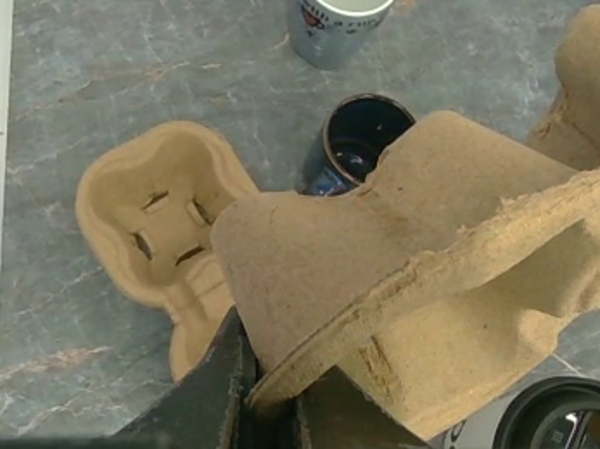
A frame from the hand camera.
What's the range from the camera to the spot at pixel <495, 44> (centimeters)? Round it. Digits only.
56

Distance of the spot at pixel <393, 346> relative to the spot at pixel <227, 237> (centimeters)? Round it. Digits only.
7

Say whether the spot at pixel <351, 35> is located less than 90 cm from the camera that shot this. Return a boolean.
true

